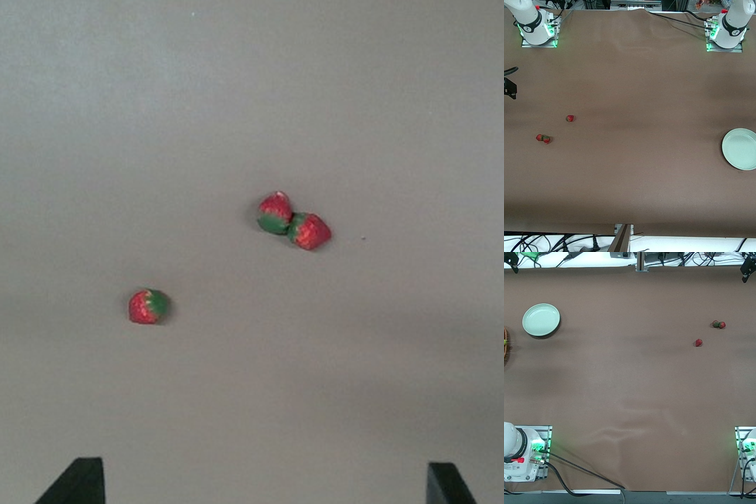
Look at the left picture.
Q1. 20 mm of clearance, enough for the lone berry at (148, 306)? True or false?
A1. False.

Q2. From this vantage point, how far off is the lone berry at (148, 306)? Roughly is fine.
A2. I'd estimate 49 cm.

